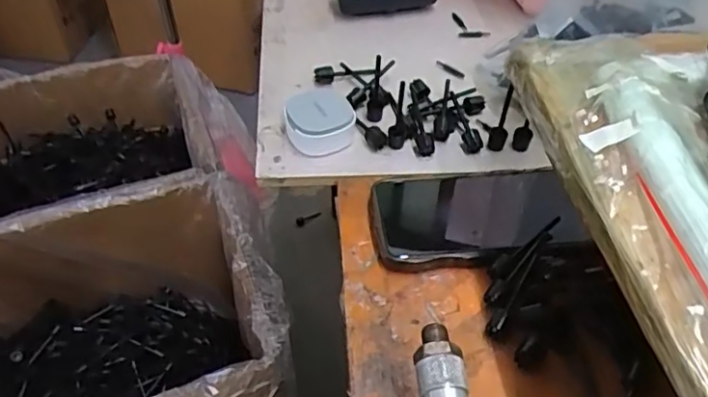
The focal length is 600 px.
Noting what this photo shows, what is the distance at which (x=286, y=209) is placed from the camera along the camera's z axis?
52.06 inches

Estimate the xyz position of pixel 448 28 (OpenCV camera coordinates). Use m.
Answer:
(0.097, -0.176, 0.616)

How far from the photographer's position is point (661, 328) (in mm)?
230

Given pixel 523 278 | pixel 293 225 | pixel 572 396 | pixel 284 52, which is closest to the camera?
pixel 572 396

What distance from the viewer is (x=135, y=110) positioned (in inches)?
42.20

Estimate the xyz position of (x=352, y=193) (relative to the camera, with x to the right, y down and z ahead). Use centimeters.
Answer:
(-0.1, -0.4, 45.7)

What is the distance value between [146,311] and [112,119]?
1.187 feet

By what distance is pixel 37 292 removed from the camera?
830 millimetres

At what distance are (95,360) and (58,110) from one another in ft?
1.51

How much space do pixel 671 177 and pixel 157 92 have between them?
0.97m

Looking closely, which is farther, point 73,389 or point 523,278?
point 73,389

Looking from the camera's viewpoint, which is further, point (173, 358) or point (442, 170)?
point (173, 358)

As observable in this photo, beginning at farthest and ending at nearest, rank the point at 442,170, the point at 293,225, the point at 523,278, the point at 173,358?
1. the point at 293,225
2. the point at 173,358
3. the point at 442,170
4. the point at 523,278

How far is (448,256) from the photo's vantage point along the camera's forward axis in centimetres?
40.5

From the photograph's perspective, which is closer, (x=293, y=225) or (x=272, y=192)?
(x=272, y=192)

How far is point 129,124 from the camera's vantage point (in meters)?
1.08

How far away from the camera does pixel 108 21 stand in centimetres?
159.1

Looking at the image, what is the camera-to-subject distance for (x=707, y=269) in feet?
0.76

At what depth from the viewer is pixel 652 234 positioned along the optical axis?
0.832 ft

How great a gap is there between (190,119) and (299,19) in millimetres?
364

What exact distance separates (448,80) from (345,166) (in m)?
0.13

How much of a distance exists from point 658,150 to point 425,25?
1.298 ft

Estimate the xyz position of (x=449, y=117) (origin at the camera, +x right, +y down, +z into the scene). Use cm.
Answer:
(8.2, -7.0, 51.3)
